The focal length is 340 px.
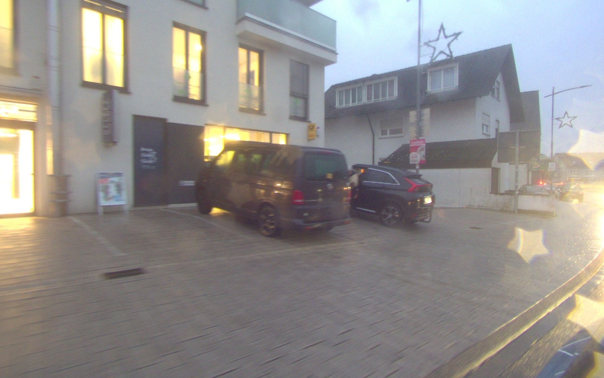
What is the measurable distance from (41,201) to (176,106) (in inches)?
176

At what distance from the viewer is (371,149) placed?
2598 cm

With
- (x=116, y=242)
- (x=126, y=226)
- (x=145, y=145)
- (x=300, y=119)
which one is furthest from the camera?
(x=300, y=119)

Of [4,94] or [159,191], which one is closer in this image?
[4,94]

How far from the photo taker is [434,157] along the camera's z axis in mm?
20068

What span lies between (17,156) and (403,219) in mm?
10061

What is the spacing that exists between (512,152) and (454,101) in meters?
6.25

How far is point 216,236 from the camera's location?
6.82 m

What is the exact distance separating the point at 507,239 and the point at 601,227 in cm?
635

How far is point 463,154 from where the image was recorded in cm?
1896

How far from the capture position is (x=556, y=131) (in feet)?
84.0

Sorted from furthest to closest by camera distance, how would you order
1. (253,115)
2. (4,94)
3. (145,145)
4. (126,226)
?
(253,115), (145,145), (4,94), (126,226)

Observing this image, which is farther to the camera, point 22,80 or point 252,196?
point 22,80

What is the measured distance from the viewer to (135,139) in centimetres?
1013

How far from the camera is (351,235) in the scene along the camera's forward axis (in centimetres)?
801

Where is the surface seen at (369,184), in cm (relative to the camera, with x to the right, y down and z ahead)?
(200, -13, 1005)

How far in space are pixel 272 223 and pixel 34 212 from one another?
634cm

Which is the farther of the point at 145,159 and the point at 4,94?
the point at 145,159

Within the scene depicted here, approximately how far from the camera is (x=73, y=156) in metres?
8.95

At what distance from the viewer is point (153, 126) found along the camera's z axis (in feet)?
34.4

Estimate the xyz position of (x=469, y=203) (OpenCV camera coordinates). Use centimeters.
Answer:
(908, 76, 1842)

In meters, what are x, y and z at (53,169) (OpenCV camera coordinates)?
(-6.26, -0.47, 8.41)

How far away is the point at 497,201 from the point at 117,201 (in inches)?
683
